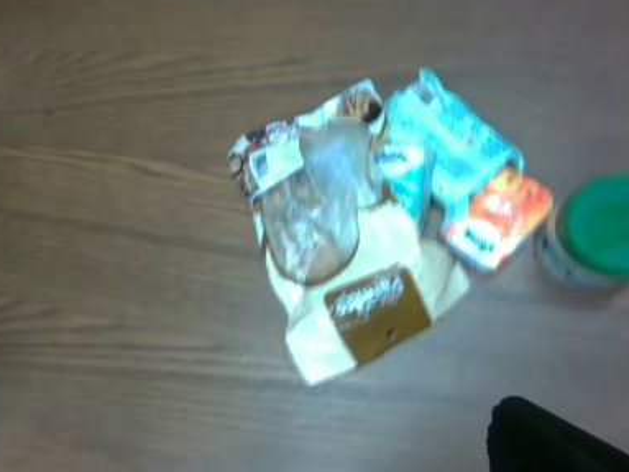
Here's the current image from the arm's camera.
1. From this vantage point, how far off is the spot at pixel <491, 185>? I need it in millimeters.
438 mm
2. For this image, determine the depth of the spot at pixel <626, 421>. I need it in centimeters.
41.4 cm
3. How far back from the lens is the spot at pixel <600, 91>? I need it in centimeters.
47.0 cm
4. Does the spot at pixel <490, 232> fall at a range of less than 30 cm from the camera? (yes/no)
No
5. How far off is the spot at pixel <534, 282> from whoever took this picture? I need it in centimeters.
44.4 cm
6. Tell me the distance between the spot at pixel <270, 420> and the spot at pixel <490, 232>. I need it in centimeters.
23.2 cm
